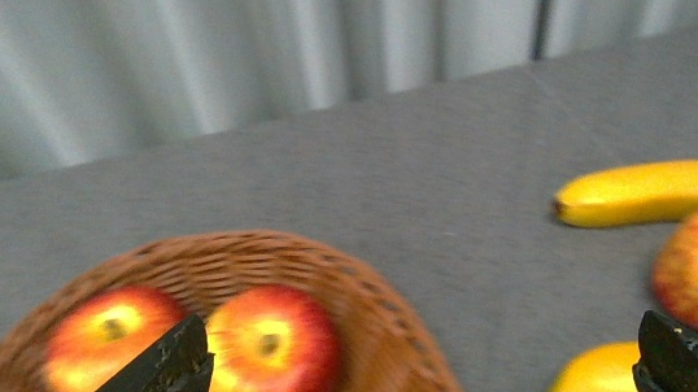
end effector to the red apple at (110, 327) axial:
11.3 centimetres
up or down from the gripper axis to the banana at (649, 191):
down
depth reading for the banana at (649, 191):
35.9 centimetres
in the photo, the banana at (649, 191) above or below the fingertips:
above
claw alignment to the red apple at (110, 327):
13.3 centimetres to the left, 10.6 centimetres down
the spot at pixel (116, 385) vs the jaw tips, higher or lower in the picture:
lower
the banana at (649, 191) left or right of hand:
right
